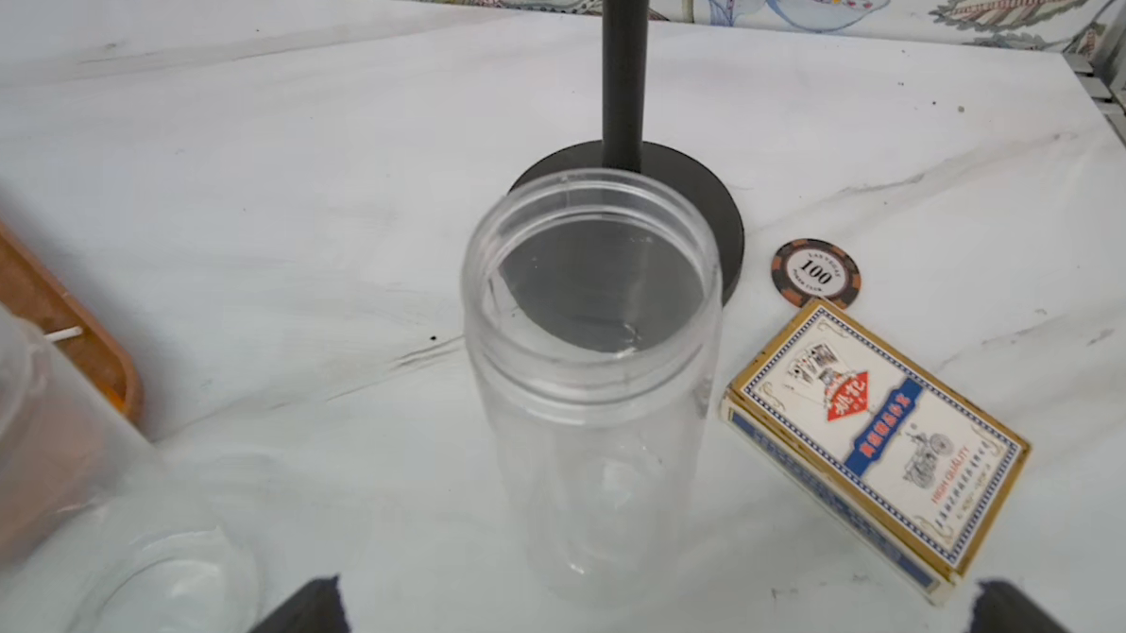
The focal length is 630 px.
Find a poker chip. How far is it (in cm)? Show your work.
Position in the image: (812, 269)
Edge pixels: (771, 271), (859, 274)
Size in the image = √((859 − 771)² + (274 − 271)²) = 88 px
True size ≈ 4.0 cm
Depth = focal length × true size / size in the image = 630 × 4.0 / 88 = 28.6 cm
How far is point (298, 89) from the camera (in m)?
0.354
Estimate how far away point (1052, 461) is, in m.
0.231
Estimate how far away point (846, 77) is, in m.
0.391
